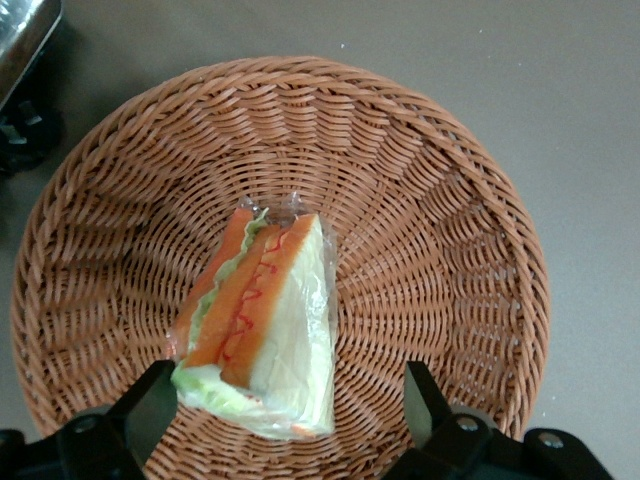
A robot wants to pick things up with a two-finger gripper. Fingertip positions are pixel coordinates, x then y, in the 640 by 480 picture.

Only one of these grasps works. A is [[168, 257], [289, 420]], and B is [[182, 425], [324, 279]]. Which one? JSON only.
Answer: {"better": "B", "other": "slips"}

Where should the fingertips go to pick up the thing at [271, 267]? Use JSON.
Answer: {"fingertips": [[128, 332], [332, 350]]}

